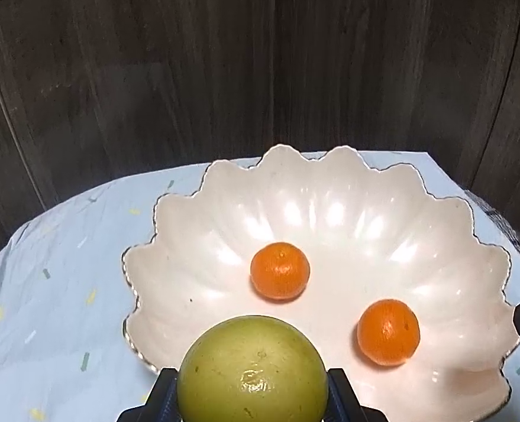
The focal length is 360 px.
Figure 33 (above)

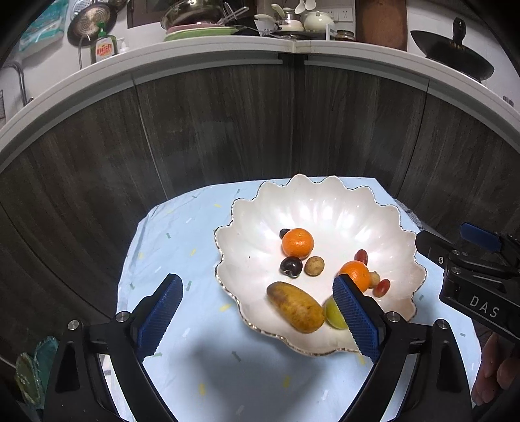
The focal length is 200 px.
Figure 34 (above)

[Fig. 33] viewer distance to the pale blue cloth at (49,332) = 25.4 cm
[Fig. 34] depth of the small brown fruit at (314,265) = 25.3 cm
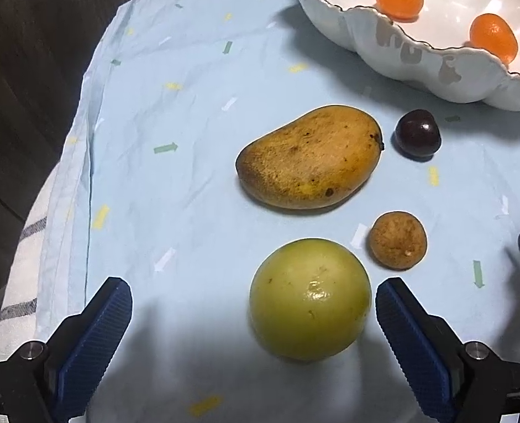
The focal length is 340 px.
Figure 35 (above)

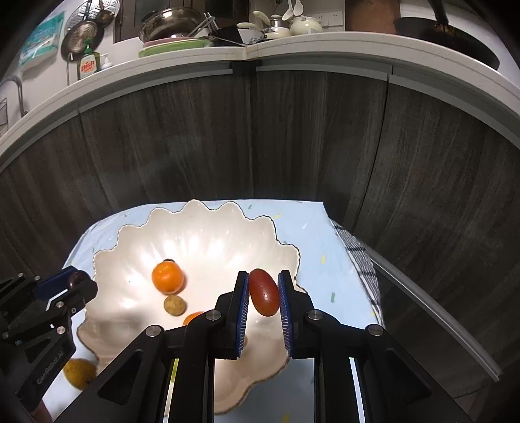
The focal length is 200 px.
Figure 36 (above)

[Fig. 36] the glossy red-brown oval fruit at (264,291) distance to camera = 10.3 cm
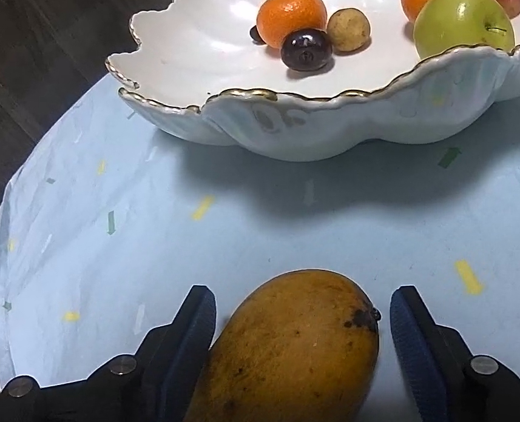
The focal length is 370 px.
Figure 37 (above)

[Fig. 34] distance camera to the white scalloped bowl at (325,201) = 33.1 cm
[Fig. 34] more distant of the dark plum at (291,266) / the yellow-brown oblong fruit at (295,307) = the dark plum
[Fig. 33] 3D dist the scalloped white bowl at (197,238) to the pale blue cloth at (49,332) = 15.1 cm
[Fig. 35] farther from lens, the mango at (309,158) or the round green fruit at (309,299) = the mango
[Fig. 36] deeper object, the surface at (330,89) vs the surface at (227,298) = the surface at (330,89)
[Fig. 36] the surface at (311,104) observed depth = 33.4 cm
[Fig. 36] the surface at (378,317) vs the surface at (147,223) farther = the surface at (147,223)
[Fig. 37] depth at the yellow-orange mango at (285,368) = 9.0 cm
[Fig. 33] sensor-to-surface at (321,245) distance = 32.7 cm
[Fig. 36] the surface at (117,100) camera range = 28.9 cm
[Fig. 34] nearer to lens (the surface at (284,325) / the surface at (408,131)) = the surface at (284,325)
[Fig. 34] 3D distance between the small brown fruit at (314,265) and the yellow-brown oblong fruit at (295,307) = 7.7 cm
